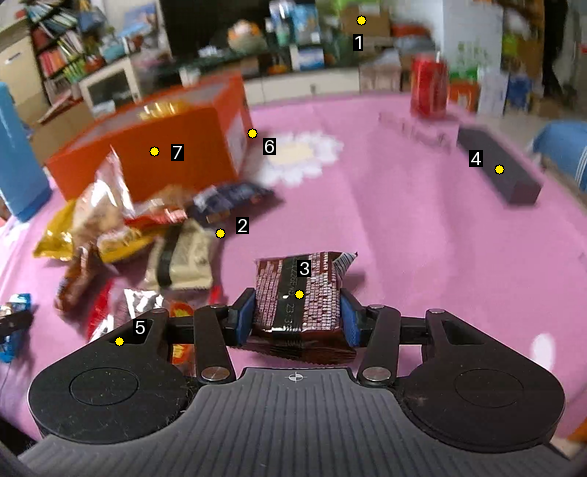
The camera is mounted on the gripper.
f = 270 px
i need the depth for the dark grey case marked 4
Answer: 23.6 centimeters
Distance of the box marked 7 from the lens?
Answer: 26.4 centimeters
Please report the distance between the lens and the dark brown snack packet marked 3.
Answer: 12.3 centimeters
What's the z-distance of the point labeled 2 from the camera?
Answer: 23.5 centimeters
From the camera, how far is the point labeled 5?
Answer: 6.7 centimeters
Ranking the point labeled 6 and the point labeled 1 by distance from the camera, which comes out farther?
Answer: The point labeled 1
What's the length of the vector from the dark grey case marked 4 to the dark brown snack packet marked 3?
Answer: 26.4 centimeters
